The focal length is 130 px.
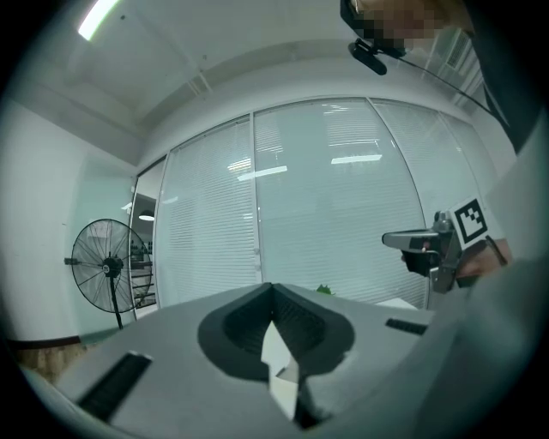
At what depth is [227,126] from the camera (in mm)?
1048

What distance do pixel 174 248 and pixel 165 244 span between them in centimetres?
15.1

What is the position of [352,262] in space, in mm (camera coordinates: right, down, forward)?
(424, 237, 619)

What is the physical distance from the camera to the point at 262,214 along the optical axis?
78.4 cm

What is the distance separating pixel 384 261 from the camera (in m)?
0.576

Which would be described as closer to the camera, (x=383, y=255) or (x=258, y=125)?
(x=383, y=255)

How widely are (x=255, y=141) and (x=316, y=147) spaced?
465 mm

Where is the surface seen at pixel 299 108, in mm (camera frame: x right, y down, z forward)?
(216, -948, 898)

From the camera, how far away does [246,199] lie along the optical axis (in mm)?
830

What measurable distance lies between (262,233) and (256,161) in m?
0.510

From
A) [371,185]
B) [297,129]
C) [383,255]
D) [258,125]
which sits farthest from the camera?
[258,125]

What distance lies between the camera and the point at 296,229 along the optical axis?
2.371ft

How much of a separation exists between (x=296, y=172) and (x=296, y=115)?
1.864ft

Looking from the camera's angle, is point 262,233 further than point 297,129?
No

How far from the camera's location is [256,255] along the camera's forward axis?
740mm

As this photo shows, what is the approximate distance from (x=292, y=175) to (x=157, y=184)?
1.622 meters

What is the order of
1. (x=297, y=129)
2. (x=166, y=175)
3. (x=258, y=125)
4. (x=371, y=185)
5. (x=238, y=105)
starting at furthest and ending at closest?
(x=166, y=175) → (x=238, y=105) → (x=258, y=125) → (x=297, y=129) → (x=371, y=185)

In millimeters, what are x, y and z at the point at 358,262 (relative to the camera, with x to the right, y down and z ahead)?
(453, 238, 612)

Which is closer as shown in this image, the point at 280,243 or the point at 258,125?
the point at 280,243

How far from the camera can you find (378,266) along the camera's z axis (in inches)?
22.82

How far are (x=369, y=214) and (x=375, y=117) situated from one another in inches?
34.74

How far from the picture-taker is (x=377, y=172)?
26.44 inches

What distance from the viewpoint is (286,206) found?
760mm
